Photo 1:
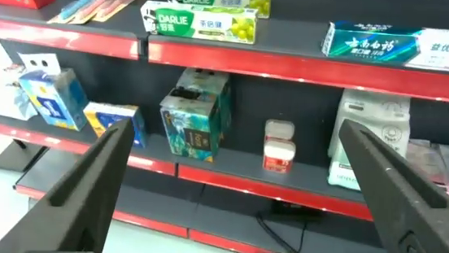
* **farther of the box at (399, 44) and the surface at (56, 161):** The surface at (56, 161)
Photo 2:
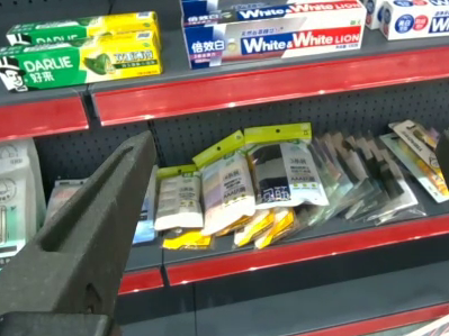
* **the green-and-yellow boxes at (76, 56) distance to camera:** 0.455 m
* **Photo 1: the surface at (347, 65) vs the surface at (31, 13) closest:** The surface at (347, 65)
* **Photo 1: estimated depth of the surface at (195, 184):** 1.099 m
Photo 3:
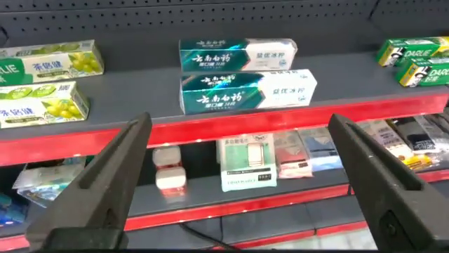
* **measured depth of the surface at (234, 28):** 0.537 m
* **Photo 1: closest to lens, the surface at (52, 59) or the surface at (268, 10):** The surface at (268, 10)
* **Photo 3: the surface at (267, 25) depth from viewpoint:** 0.551 m
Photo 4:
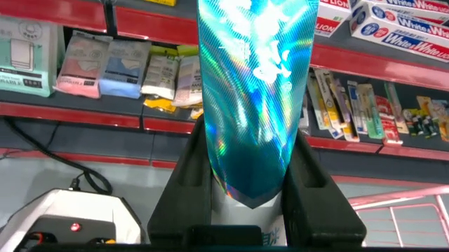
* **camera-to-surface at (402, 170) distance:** 1.276 m
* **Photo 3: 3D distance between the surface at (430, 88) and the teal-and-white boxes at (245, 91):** 0.360 m
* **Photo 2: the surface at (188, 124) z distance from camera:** 0.880 m
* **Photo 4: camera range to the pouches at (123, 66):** 0.715 m
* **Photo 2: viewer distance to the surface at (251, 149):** 0.837 m
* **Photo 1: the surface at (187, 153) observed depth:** 0.765 m
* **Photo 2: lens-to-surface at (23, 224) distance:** 0.790 m
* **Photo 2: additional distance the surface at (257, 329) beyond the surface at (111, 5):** 0.356 m
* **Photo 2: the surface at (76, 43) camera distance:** 0.460 m
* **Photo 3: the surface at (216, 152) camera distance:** 0.786 m
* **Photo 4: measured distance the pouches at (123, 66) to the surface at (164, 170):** 0.609 m
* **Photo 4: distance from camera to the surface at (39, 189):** 1.066 m
